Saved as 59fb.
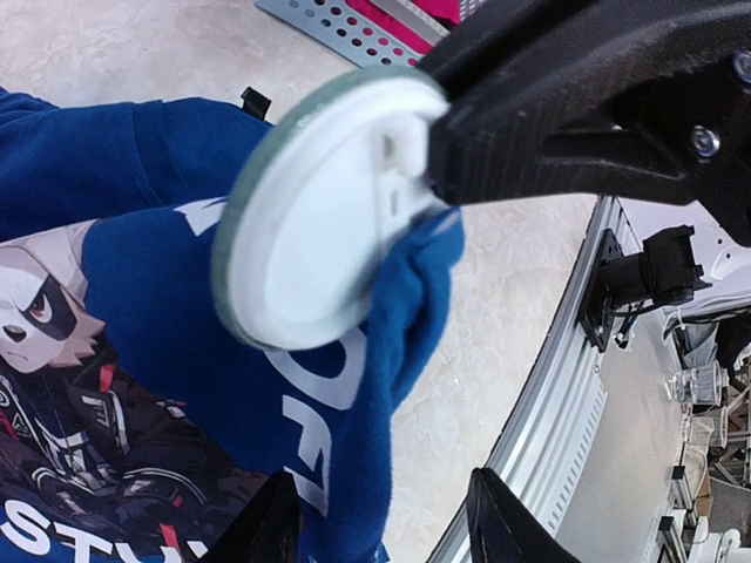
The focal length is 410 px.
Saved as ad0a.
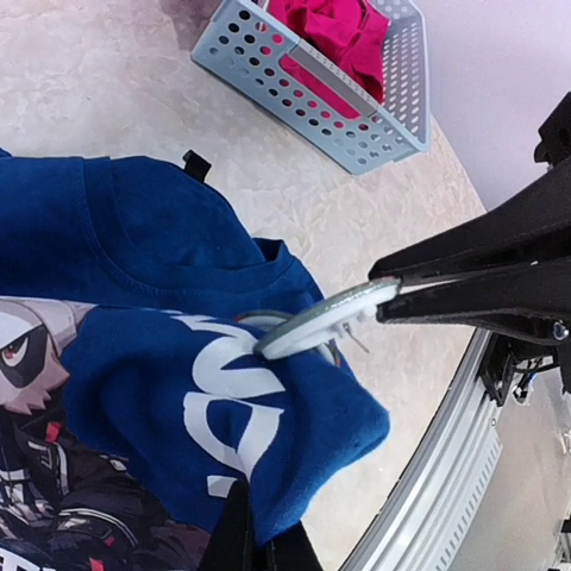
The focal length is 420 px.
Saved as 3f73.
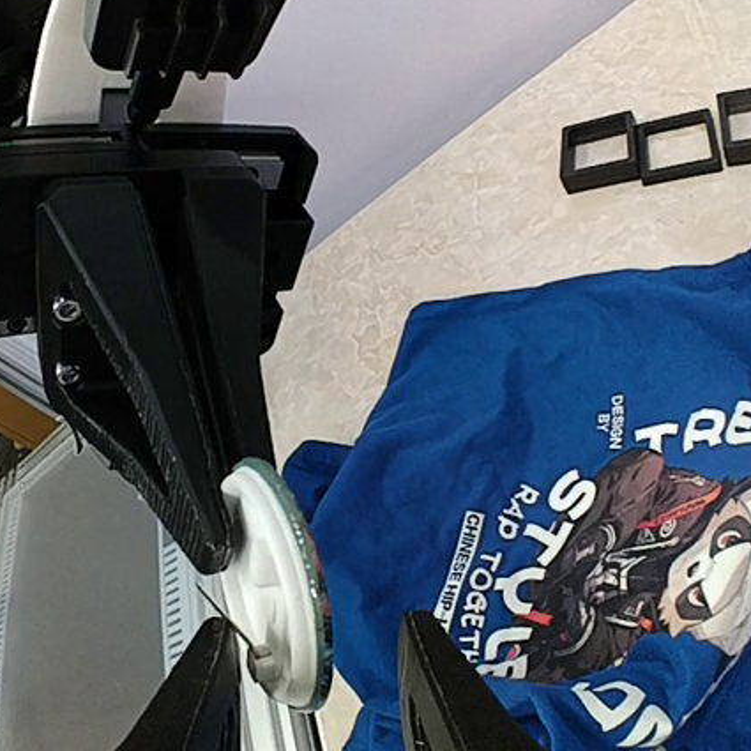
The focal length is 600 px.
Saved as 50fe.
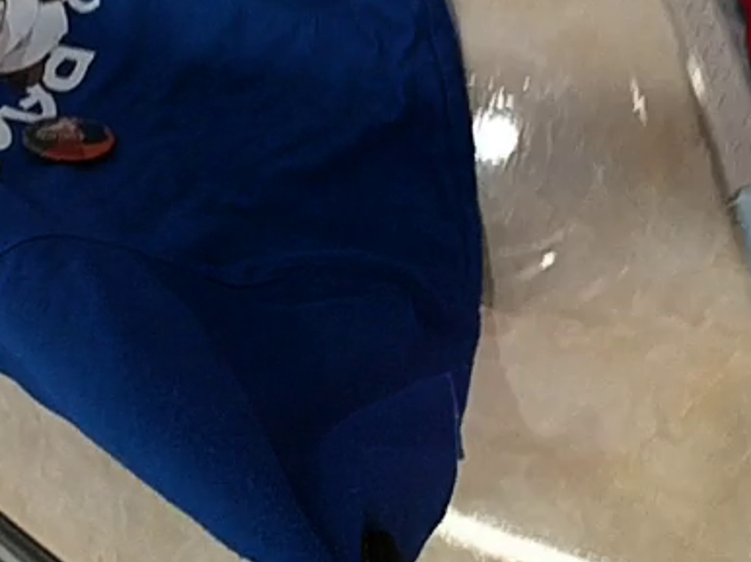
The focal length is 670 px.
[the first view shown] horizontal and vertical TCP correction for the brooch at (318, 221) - left: 0.6 centimeters, then up: 7.4 centimeters
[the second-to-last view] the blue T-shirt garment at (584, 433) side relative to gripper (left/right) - right
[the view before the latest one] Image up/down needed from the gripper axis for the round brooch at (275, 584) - up
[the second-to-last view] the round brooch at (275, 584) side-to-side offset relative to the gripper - left: 0.6 centimeters
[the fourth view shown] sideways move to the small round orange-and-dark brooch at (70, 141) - left: 11.6 centimeters
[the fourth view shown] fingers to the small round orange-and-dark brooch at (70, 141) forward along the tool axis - 20.4 centimeters
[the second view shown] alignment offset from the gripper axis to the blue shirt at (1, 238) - left: 12.4 centimeters, then up: 3.0 centimeters
